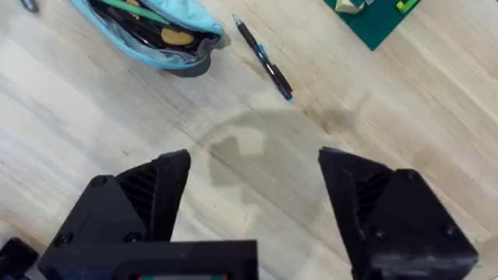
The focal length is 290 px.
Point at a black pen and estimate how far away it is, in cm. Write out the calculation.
Location: (278, 80)
Edges: (234, 14), (292, 99)
Span in pixels = sqrt((292 - 234)**2 + (99 - 14)**2) = 103 px
Physical span ~ 14.6 cm
Depth = focal length * physical span / span in pixels = 290 * 14.6 / 103 = 41.1 cm
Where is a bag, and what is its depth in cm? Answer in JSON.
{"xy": [185, 61], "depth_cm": 35.2}
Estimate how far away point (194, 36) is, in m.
0.379
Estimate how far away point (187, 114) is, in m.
0.415
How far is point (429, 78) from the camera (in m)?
0.429
